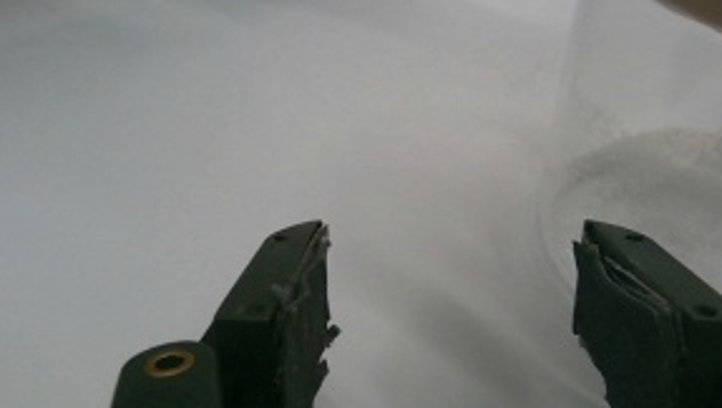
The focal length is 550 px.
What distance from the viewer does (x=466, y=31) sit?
0.712 feet

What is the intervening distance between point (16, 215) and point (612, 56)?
16.8 cm

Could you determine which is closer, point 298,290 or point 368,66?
point 298,290

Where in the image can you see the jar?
[708,170]

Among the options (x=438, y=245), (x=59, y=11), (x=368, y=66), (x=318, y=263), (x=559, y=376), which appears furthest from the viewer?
(x=59, y=11)

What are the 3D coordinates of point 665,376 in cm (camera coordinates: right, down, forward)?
(3.9, 2.2, 6.6)

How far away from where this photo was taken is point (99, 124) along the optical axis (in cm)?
19.7

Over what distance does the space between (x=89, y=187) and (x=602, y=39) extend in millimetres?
152

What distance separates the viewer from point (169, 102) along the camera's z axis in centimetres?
20.2

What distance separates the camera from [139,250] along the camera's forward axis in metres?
0.156

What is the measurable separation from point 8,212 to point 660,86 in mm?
177

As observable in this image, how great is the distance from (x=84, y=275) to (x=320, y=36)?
0.126 m

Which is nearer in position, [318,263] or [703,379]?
[703,379]

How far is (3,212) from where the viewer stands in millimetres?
172

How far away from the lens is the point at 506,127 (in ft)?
0.577

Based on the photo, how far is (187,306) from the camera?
0.142 metres

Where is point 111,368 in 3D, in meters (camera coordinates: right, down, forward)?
(-0.058, 0.039, 0.132)

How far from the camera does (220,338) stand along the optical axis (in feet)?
0.234
